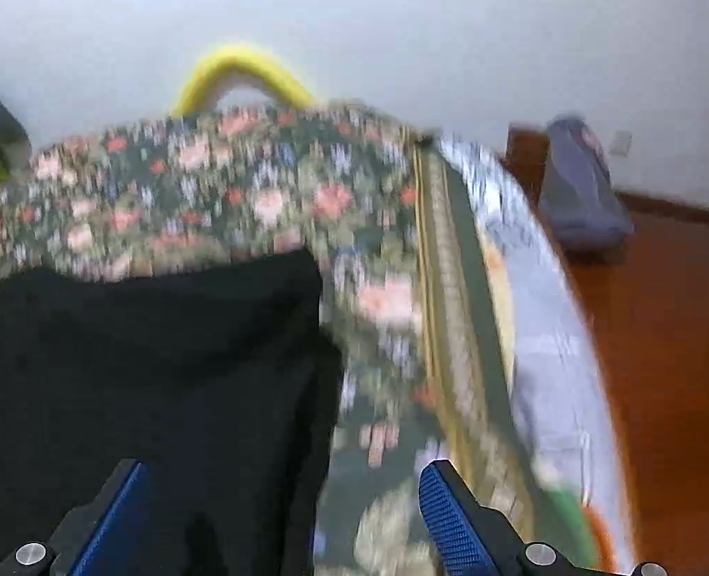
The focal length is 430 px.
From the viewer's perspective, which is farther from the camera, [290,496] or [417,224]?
[417,224]

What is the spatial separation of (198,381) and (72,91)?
1.48 meters

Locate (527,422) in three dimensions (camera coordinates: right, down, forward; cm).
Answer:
(12.9, 9.1, 28.4)

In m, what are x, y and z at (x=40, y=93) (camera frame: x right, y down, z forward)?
(-1.051, -0.758, 1.123)

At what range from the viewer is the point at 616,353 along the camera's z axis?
3.065 ft

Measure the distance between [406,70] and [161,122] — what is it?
33.59 inches

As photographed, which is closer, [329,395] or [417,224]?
[329,395]

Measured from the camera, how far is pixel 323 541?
6.24 inches

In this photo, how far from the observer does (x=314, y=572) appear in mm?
148

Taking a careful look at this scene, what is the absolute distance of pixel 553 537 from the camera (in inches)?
6.01

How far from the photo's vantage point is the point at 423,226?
42.6 cm

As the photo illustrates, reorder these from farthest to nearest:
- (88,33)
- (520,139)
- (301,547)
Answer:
(88,33) > (520,139) > (301,547)

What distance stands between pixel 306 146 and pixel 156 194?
0.21 m

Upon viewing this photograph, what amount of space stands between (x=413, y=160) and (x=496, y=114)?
980 millimetres

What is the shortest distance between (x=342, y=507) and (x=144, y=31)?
1.40m

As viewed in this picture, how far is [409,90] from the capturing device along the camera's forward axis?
122.6 centimetres

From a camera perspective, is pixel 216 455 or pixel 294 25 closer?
pixel 216 455

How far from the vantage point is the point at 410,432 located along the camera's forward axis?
0.19m

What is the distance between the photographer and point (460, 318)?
32.7cm

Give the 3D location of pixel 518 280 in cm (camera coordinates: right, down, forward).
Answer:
(15.0, -1.1, 37.5)

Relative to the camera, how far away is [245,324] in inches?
8.72

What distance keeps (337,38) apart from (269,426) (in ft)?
4.02

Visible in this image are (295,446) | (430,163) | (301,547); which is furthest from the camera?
(430,163)
